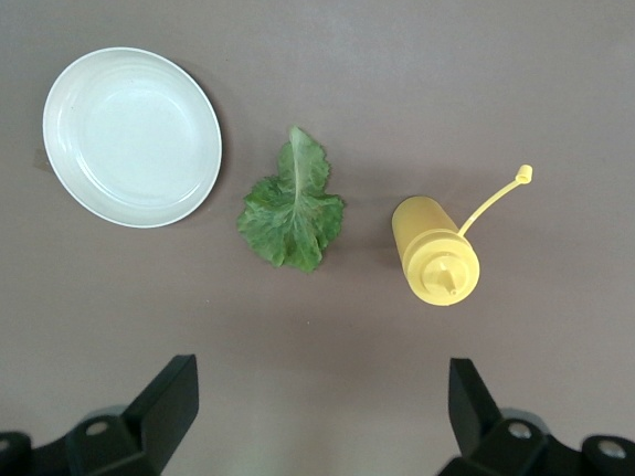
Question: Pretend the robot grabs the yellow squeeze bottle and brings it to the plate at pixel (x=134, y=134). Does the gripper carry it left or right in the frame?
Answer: left

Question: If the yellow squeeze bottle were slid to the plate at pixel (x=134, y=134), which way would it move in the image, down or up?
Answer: up

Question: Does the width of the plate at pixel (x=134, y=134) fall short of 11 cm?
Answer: nope

